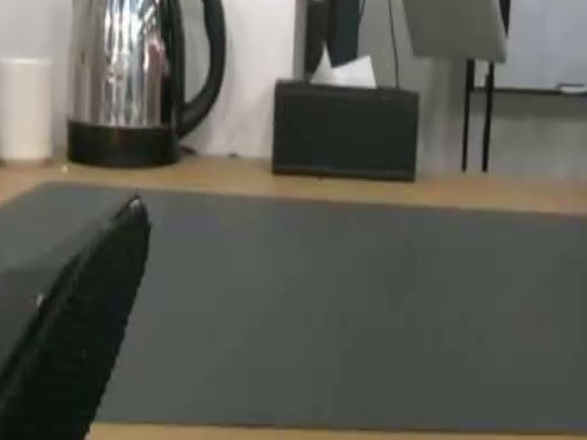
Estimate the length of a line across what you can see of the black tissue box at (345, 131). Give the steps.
Actual span: about 19.6 cm
Opposite edges: (274, 127), (417, 135)
Span in the image = sqrt((417 - 274)^2 + (135 - 127)^2) = 143 px
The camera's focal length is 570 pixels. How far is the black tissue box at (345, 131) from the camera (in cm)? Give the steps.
Depth = focal length * actual span / span in the image = 570 * 19.6 / 143 = 78.1 cm
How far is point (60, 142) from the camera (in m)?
0.808
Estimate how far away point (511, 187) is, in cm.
80.8
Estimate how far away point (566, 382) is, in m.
0.288
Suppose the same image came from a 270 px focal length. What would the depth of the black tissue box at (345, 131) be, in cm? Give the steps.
Depth = focal length * actual span / span in the image = 270 * 19.6 / 143 = 37.0 cm
